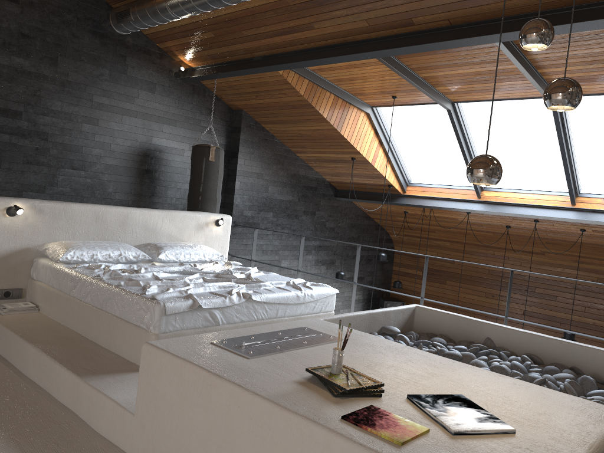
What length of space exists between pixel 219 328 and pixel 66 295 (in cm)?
134

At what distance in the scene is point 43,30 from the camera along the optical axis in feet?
18.9

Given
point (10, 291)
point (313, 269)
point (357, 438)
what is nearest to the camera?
point (357, 438)

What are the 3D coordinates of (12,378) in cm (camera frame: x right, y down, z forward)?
(-188, 99, 339)

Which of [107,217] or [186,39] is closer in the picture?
[107,217]

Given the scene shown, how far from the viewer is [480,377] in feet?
8.39

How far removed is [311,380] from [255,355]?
36 centimetres

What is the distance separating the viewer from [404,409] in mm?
2026

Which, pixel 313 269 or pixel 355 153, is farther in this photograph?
pixel 313 269

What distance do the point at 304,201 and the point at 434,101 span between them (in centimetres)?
310

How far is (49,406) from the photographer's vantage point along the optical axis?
9.99ft

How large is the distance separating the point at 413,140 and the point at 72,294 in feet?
18.4

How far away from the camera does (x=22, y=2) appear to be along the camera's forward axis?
557 centimetres

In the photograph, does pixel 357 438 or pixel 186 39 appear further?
pixel 186 39

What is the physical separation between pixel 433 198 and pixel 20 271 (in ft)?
19.8

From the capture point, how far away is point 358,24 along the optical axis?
4977 millimetres

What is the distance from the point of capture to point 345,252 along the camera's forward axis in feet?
32.9

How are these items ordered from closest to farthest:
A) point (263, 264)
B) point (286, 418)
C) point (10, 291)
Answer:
point (286, 418), point (10, 291), point (263, 264)

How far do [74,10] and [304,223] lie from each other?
15.5 ft

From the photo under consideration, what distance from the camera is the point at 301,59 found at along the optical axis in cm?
573

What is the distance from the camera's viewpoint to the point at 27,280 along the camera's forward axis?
177 inches

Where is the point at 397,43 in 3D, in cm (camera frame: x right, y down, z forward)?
(90, -171, 492)

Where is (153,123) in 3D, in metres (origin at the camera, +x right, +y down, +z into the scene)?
(-1.96, -1.35, 6.91)
